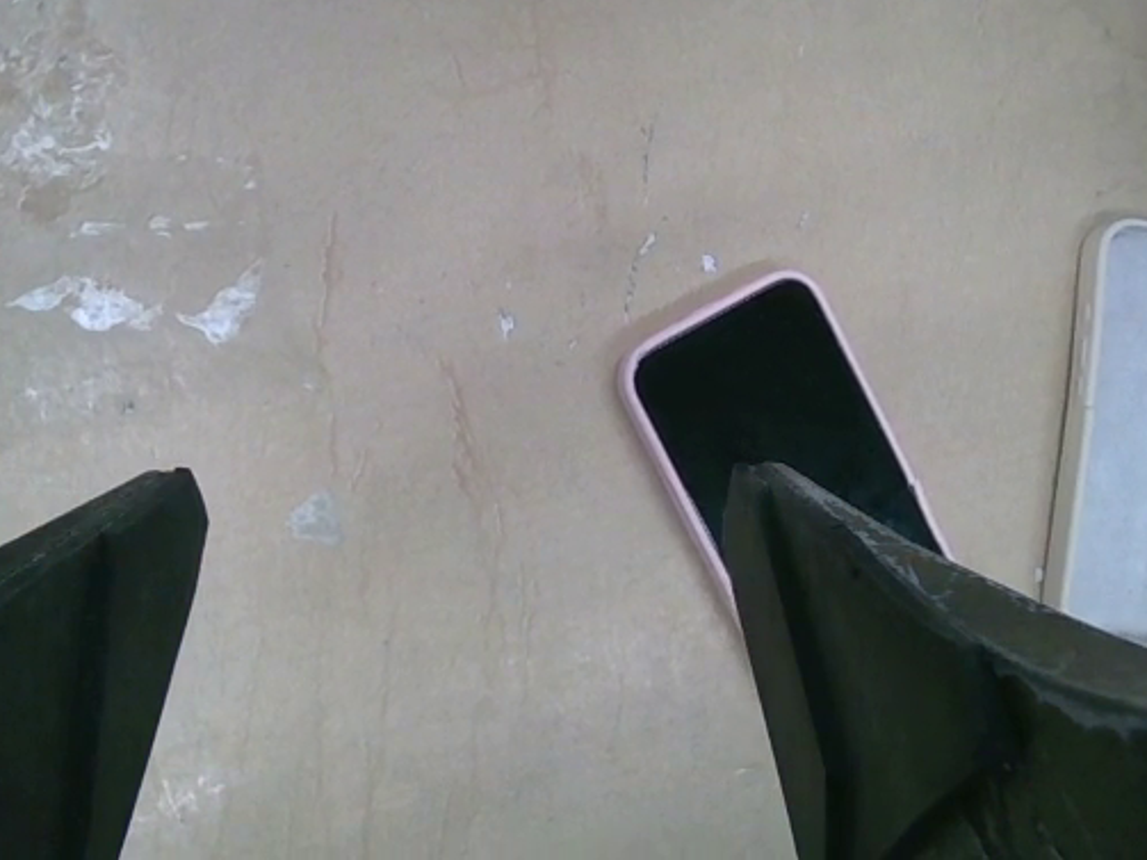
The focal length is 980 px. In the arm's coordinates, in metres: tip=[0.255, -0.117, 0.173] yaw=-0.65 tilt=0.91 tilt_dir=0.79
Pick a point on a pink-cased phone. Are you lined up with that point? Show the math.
Pink-cased phone: at (769, 279)
Going straight down, the gripper lands at: (410, 435)
Error right in the picture ~ 0.116 m
Error up in the picture ~ 0.049 m
Picture right, in the arm's axes = (cos(yaw), sin(yaw)) = (cos(-0.65), sin(-0.65)) = (0.796, -0.605)
Picture up, in the arm's axes = (-sin(yaw), cos(yaw)) = (0.605, 0.796)
Move = error right * picture right + error up * picture up = 0.116 * (0.796, -0.605) + 0.049 * (0.605, 0.796) = (0.122, -0.031) m
Target = tip + move = (0.255, -0.117) + (0.122, -0.031) = (0.377, -0.148) m
Length of the move = sqrt(0.122**2 + (-0.031)**2) = 0.126 m
Lined up (within 0.02 m)? 0.126 >= 0.02, so no
